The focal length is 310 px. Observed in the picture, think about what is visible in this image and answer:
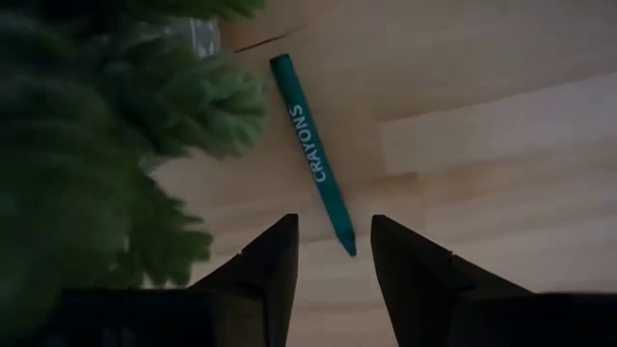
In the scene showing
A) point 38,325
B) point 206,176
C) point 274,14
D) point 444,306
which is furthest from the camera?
point 206,176

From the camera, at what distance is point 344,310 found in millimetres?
155

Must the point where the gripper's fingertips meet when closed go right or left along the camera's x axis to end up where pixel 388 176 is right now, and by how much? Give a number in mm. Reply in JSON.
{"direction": "right", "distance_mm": 23}

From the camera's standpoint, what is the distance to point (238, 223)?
0.143m

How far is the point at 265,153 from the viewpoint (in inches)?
5.15

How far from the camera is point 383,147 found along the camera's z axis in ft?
0.415

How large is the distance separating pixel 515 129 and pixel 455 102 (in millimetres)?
26

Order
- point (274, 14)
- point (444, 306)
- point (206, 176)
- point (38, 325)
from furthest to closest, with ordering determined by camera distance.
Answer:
point (206, 176) → point (274, 14) → point (444, 306) → point (38, 325)

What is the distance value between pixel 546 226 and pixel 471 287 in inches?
4.02

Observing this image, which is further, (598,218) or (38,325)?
(598,218)

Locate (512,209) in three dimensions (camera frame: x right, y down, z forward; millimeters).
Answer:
(86, 14, 131)

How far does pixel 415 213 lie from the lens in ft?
0.443

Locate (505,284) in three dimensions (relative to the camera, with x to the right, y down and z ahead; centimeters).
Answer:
(3.9, 2.1, 6.1)

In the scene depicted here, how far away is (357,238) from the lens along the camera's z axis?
0.141 metres

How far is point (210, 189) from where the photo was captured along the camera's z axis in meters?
0.138

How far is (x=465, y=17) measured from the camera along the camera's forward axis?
109mm

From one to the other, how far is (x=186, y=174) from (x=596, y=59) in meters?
0.164

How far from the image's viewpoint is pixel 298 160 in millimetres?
131

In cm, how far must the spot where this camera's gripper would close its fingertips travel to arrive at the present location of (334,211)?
2.5

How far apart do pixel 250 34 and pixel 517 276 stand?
0.156m

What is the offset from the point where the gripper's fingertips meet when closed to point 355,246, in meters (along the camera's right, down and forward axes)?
(0.010, 0.013, 0.032)

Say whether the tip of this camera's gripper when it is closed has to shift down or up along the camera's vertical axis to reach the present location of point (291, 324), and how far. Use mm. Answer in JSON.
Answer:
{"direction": "down", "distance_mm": 57}

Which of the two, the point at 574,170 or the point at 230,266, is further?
the point at 574,170

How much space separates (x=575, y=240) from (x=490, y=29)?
9.8 cm

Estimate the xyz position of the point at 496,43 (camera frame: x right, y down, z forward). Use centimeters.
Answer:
(6.7, -4.8, 11.1)

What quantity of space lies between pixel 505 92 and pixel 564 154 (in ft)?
0.119
